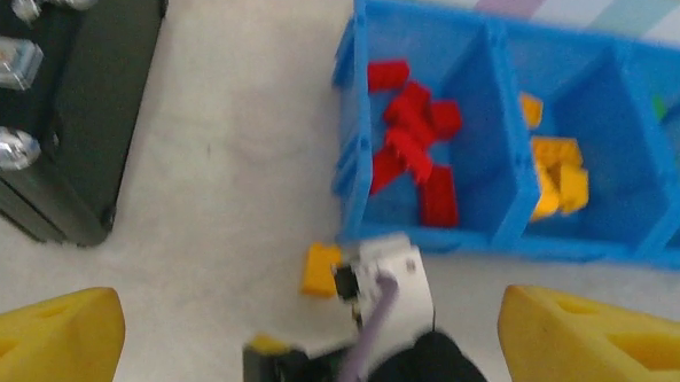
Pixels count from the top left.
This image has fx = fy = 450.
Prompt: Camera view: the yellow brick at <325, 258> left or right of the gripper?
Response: right

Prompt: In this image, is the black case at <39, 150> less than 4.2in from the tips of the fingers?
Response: no

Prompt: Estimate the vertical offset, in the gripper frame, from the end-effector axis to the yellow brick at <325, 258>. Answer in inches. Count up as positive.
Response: -8.1

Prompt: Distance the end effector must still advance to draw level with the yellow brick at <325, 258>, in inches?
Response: 10.1

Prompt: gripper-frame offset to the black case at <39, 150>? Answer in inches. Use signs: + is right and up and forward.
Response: -5.5, -1.4, 5.6

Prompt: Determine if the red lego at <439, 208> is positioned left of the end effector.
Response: no

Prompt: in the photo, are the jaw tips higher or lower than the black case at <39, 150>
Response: lower

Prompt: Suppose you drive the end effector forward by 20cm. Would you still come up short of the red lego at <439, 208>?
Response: yes

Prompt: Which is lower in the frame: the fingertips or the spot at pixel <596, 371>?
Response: the spot at pixel <596, 371>

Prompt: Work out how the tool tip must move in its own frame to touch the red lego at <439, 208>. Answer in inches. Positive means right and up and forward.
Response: 5.4, -7.6, 12.5

